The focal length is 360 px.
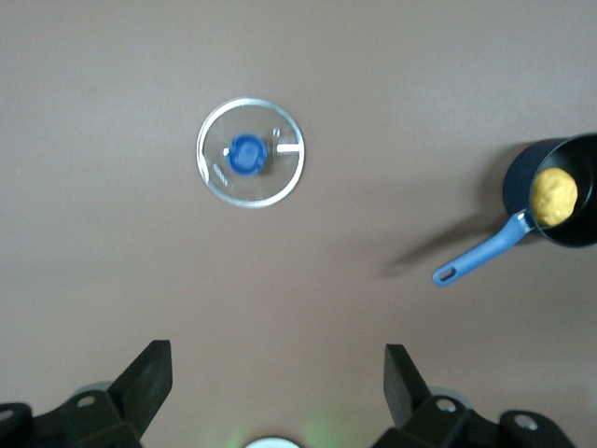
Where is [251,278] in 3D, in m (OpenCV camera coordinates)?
(-0.087, 0.088, 0.631)

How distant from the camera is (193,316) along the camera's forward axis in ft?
2.111

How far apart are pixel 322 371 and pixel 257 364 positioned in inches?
4.73

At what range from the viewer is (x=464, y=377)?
26.79 inches

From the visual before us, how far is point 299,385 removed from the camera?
0.677m

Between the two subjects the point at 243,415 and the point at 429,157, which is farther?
the point at 243,415

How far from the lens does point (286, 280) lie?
63.3 centimetres

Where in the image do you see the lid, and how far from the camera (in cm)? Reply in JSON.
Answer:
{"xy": [271, 177], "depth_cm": 59.6}

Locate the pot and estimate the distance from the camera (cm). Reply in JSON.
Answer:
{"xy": [519, 183], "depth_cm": 55.9}

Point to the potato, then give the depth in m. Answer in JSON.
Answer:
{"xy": [553, 197], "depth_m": 0.555}

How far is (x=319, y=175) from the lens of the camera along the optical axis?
59.7 cm

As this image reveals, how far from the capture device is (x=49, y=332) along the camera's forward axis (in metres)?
0.644

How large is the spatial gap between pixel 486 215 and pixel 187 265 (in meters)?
0.522

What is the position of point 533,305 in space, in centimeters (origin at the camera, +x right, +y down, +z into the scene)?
(42.2, 14.2, 65.4)

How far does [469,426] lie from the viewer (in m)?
0.099

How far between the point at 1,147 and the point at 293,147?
1.537 ft

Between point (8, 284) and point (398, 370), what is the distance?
2.419ft

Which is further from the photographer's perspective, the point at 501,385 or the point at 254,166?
the point at 501,385

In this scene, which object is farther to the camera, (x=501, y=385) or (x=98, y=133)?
(x=501, y=385)

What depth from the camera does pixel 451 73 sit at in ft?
1.865
